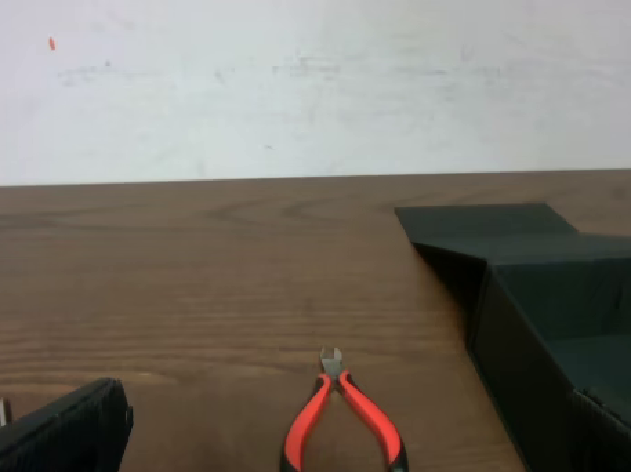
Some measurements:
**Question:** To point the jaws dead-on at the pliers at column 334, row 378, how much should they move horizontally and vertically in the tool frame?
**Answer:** It's 0.9 centimeters to the left and 14.8 centimeters down.

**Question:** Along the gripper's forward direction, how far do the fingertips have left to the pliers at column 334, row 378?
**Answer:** 17.2 centimeters from the fingertips.

